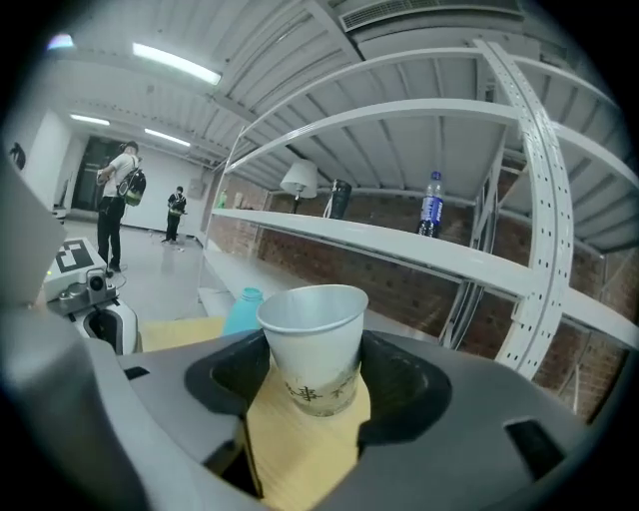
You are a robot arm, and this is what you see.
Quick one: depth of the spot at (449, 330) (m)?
0.547 m

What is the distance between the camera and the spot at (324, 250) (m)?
1.213 m

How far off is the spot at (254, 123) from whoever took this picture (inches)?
39.6 in

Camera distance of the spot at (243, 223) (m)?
2.188 m

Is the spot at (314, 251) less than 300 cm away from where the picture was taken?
Yes

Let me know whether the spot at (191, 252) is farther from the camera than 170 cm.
Yes

